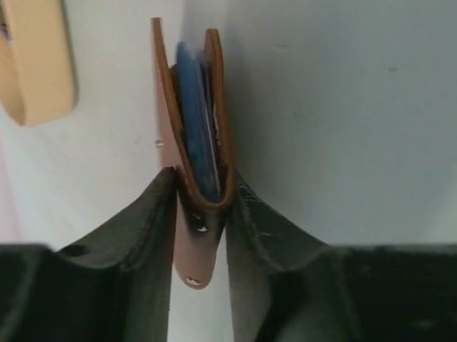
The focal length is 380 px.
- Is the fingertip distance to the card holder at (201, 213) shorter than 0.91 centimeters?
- No.
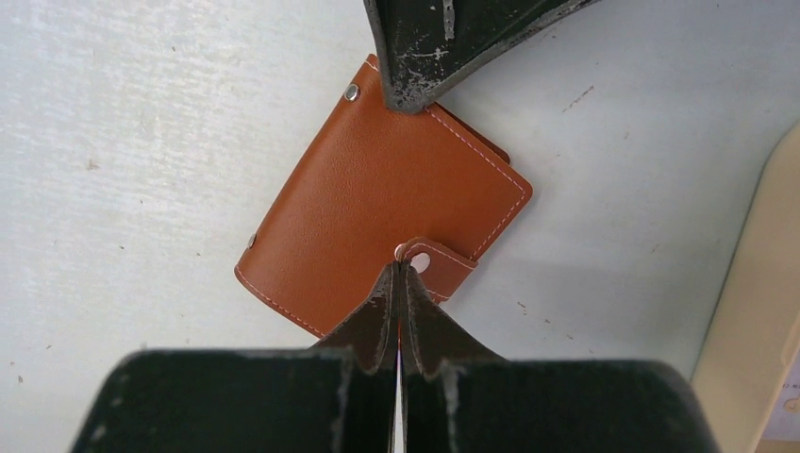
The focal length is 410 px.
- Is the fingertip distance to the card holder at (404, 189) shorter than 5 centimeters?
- Yes.
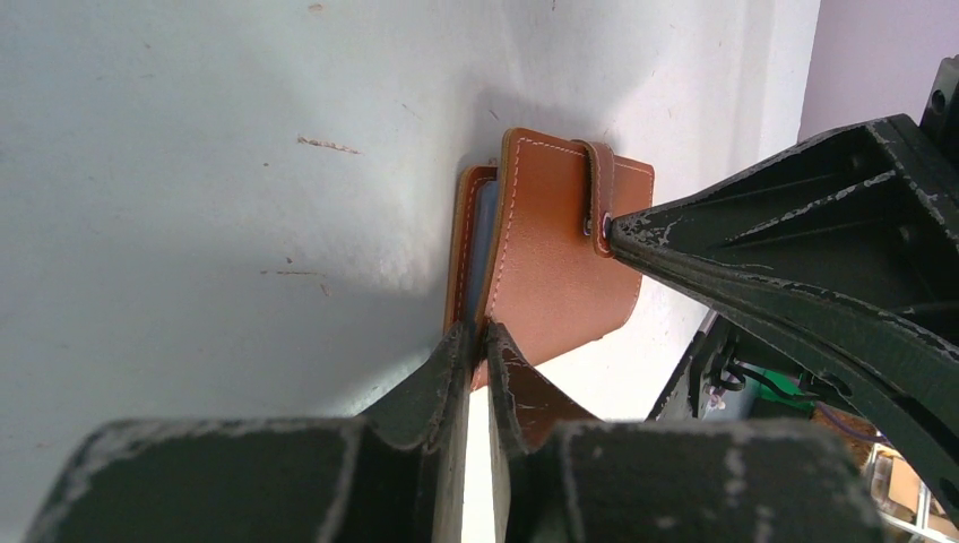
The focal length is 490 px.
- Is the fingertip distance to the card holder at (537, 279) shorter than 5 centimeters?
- Yes.
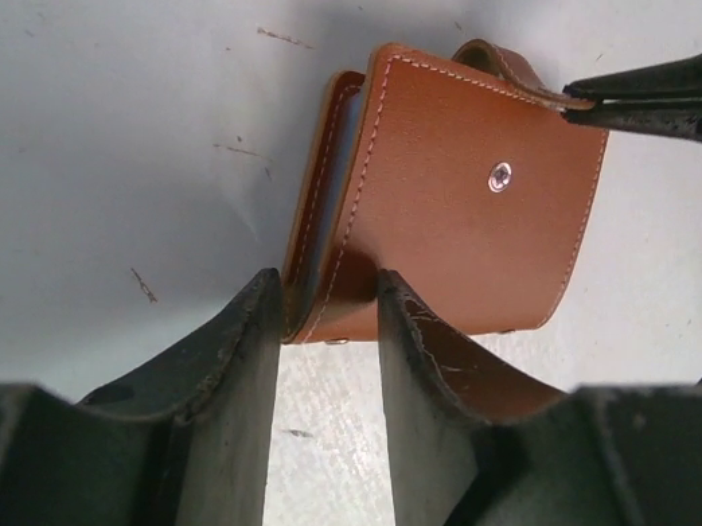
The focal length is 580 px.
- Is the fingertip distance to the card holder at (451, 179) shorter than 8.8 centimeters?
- Yes.
